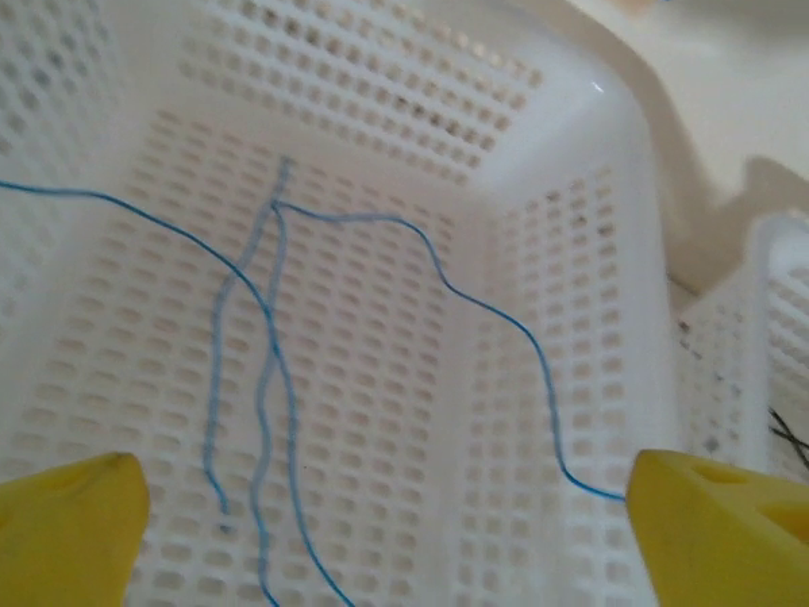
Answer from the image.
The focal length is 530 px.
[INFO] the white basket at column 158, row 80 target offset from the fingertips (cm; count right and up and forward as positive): [-11, 5, 20]
